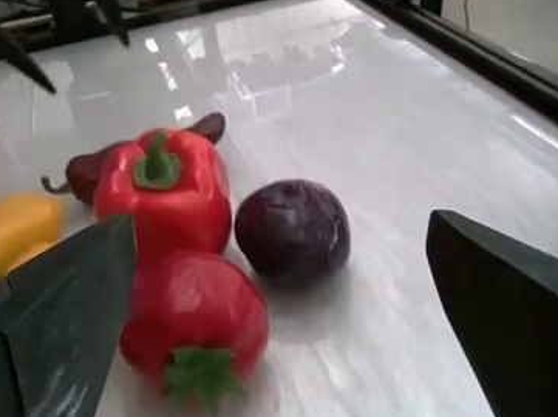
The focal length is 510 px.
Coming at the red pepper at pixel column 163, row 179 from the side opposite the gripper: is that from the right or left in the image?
Left.

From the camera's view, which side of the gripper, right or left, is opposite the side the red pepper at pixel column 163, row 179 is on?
Right.

